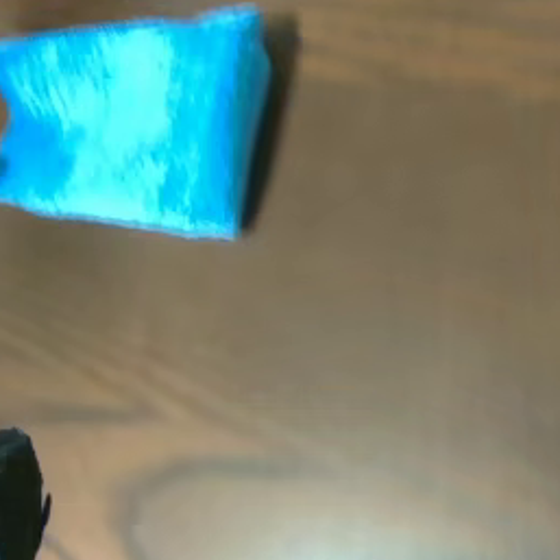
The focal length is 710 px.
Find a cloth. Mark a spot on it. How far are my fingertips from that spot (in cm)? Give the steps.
Where the fingertips would meet: pixel (364, 476), depth ≈ 9.5 cm
Cloth: pixel (134, 92), depth ≈ 35.1 cm
Forward = object depth − fingertip depth = 35.1 − 9.5 = 25.6 cm
Right of the fingertips ≈ -11.5 cm
Down from the fingertips ≈ -9.6 cm
Distance = √(forward² + right² + down²) = √(25.6² + (-11.5)² + (-9.6)²) = 29.7 cm
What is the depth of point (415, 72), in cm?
33.9
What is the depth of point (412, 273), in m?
0.299
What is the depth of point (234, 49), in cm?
34.1
